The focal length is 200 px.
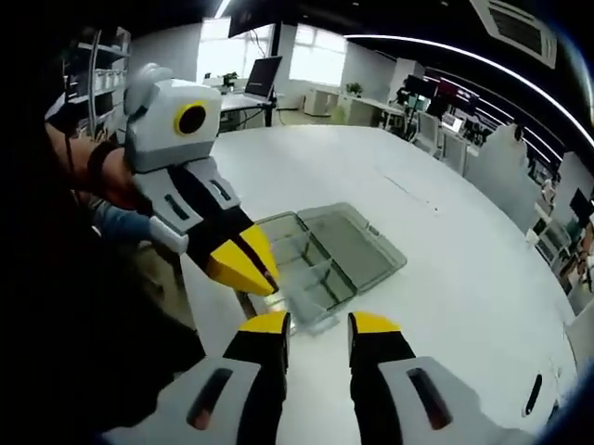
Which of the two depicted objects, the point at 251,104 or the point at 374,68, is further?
the point at 374,68

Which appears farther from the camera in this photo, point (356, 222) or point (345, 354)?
point (356, 222)

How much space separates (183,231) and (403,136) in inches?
184.20

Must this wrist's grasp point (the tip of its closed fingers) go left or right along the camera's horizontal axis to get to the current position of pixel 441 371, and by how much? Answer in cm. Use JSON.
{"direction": "right", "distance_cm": 3.3}

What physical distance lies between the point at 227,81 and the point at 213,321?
3151 millimetres

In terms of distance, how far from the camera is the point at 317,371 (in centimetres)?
18.0

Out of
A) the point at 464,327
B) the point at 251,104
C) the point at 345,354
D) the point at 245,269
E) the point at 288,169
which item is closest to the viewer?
the point at 245,269

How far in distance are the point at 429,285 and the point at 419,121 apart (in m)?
2.457

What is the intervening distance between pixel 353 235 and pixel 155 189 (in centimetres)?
29.5

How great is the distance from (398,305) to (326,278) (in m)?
0.120

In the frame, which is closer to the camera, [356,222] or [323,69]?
[356,222]

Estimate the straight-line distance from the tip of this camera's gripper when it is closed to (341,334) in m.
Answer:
0.125

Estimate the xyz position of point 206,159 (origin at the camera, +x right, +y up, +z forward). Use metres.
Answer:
(-0.095, 0.060, 0.152)

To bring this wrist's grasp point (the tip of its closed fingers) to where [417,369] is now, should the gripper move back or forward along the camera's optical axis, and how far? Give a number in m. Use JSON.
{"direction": "back", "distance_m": 0.079}

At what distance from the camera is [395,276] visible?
0.298m

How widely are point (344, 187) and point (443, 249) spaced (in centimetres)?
28.2

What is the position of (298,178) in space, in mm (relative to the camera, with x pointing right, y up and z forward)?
(-34, 120, 483)

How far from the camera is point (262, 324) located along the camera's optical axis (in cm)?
8.6

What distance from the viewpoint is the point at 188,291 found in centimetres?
22.6

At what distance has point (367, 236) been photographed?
334 millimetres

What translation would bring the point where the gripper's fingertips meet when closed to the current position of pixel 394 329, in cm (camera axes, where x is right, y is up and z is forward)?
(2.8, 0.6, -5.0)

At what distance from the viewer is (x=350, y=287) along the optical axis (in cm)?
22.9

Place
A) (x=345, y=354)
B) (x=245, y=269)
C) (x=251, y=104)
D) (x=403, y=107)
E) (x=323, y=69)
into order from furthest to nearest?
(x=323, y=69), (x=403, y=107), (x=251, y=104), (x=345, y=354), (x=245, y=269)

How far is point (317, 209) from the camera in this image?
1.120ft

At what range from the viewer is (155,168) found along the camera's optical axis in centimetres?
10.3

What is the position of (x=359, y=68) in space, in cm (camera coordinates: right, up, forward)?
(138.9, 462.1, 422.4)

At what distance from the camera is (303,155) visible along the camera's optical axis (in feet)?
1.958
